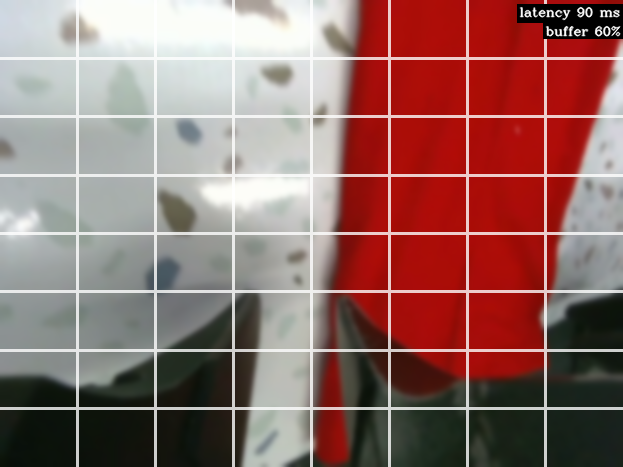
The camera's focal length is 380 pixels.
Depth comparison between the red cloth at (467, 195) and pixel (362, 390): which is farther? red cloth at (467, 195)
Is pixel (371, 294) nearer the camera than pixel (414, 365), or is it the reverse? pixel (414, 365)
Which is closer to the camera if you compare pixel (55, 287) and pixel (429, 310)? pixel (55, 287)
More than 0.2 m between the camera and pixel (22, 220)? no
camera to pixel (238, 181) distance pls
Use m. 0.153
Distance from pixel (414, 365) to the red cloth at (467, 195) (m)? 0.167
